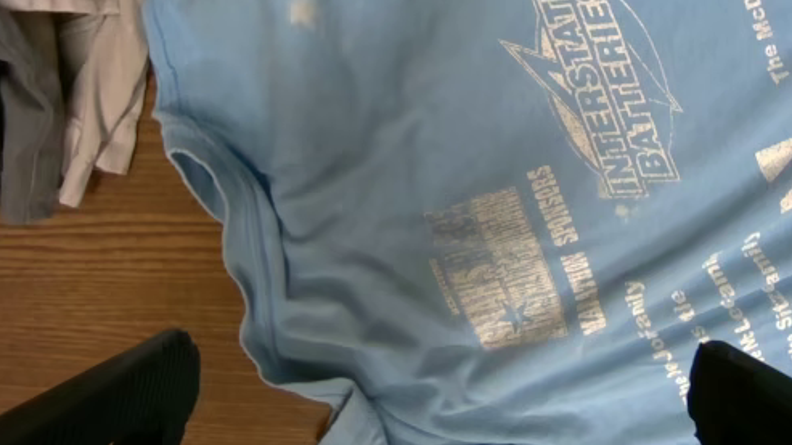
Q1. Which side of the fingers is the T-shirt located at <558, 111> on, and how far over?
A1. 0.055 metres to the right, approximately.

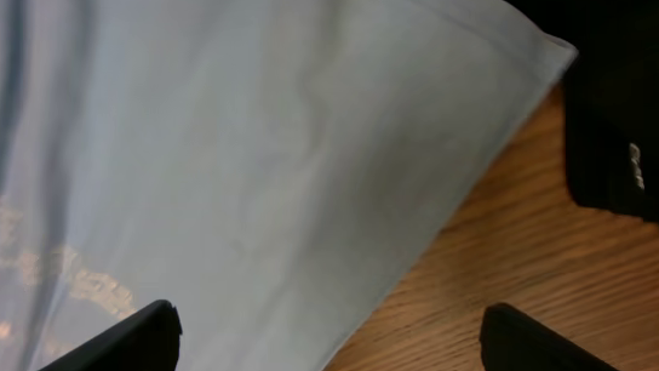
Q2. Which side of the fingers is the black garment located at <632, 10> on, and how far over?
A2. 0.107 metres to the right, approximately.

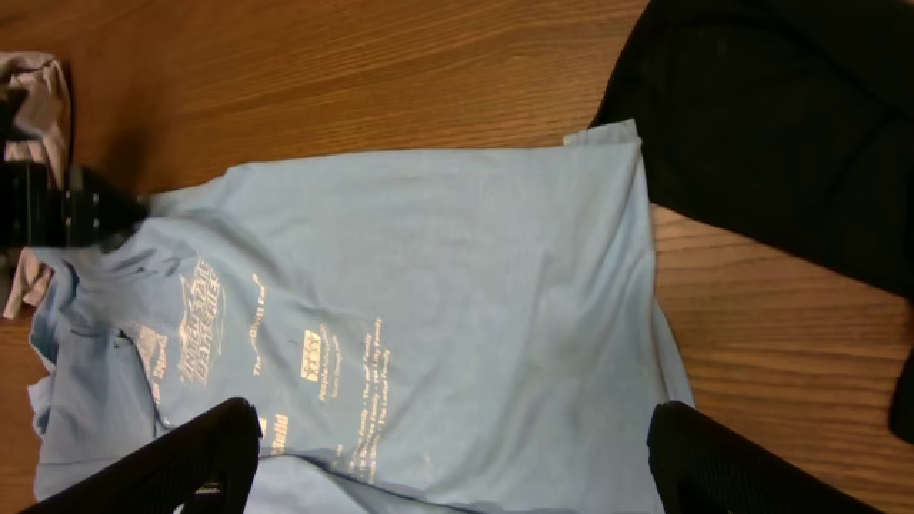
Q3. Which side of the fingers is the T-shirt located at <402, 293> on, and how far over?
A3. 0.041 metres to the left, approximately.

